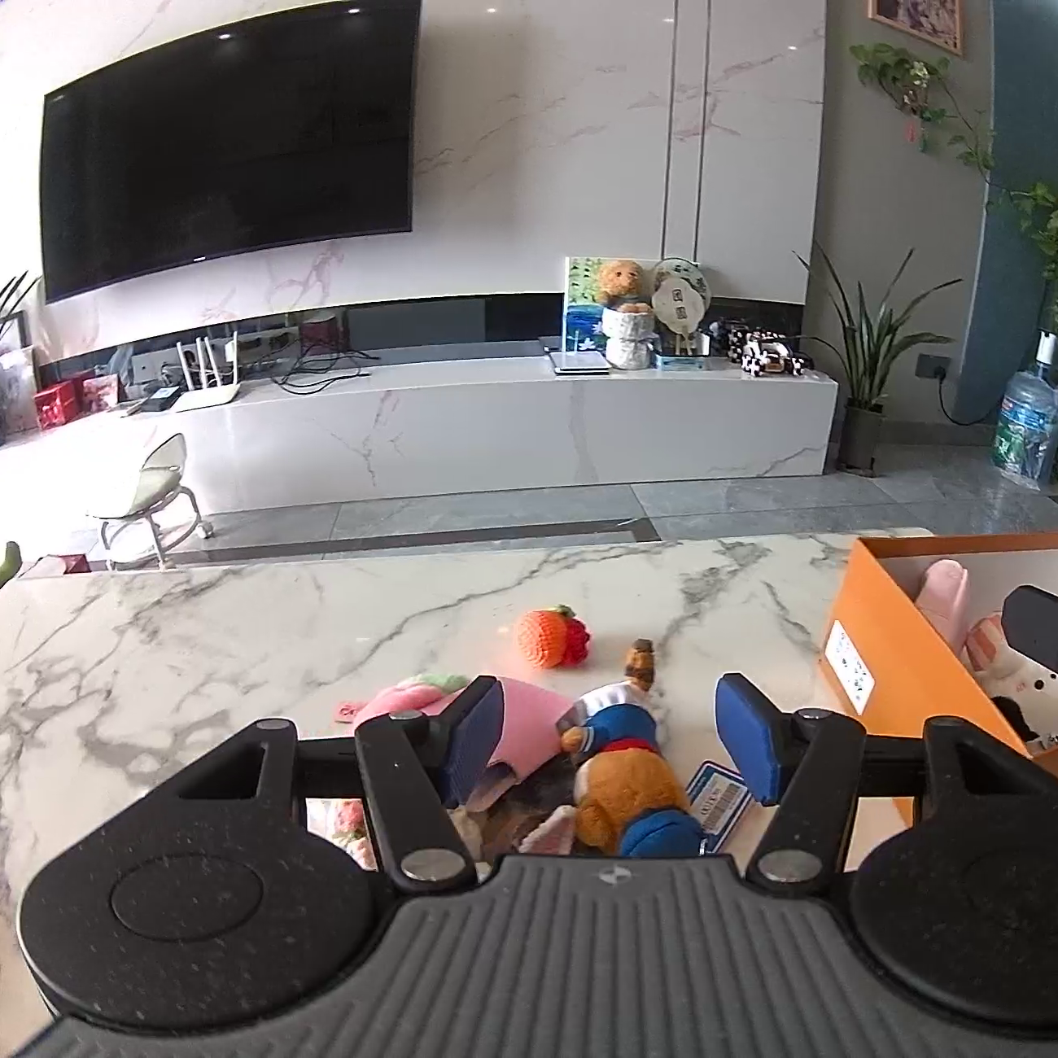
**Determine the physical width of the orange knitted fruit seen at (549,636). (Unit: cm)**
5.5 centimetres or so.

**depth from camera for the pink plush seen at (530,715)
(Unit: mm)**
The pink plush seen at (530,715) sits about 335 millimetres away.

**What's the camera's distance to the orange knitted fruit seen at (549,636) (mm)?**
I'd estimate 438 millimetres.

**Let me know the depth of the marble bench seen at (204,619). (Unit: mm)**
About 469 millimetres.

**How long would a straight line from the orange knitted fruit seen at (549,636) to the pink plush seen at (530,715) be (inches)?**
I'd say 4.2 inches.

